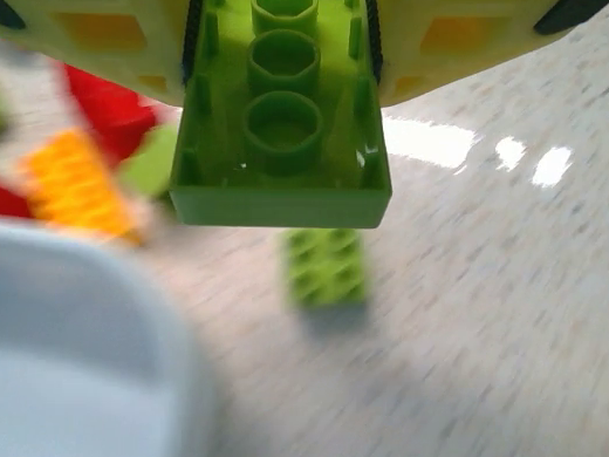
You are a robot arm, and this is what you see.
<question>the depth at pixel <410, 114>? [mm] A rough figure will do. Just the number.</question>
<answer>207</answer>
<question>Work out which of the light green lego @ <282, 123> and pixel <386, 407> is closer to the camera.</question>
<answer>light green lego @ <282, 123></answer>
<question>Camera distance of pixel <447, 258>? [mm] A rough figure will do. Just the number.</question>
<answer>186</answer>
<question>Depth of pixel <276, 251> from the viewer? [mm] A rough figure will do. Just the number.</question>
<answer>198</answer>
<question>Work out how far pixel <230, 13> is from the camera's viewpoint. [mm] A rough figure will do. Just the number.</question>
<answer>87</answer>
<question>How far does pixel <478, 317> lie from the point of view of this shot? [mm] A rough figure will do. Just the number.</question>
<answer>177</answer>
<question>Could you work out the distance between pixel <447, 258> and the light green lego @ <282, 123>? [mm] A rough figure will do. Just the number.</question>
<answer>130</answer>
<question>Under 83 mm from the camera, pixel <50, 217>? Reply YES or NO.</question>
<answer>NO.</answer>
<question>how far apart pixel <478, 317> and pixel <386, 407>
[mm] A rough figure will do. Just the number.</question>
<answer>49</answer>
